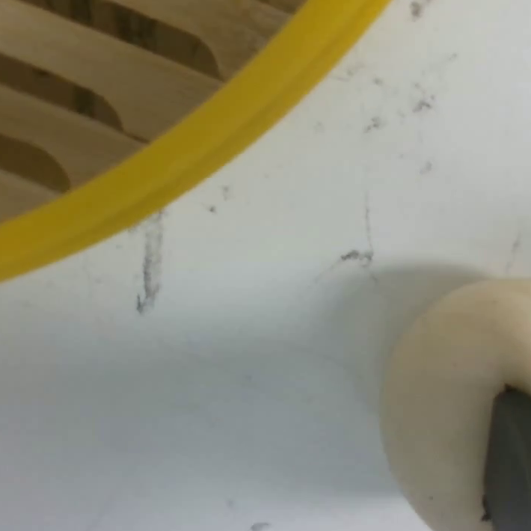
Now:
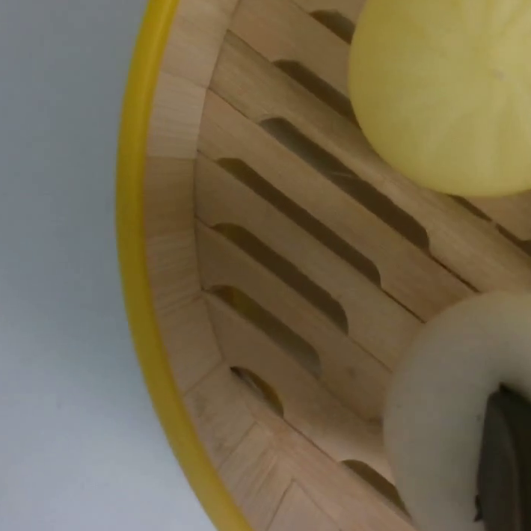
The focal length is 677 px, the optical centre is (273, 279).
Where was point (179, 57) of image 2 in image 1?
out of view
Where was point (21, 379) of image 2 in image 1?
out of view
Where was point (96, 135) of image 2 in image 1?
out of view
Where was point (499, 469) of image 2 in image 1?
on the gripper
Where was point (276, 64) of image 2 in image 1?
out of view
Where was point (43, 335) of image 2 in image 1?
out of view
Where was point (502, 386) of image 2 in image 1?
on the gripper
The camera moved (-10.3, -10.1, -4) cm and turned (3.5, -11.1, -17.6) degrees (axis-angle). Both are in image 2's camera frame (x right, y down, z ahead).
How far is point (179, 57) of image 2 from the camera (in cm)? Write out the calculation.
Match in image 1: out of view, so can't triangulate
Depth ≈ 15.0 cm
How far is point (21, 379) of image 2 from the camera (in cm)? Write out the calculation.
Match in image 1: out of view, so can't triangulate
Depth ≈ 22.8 cm
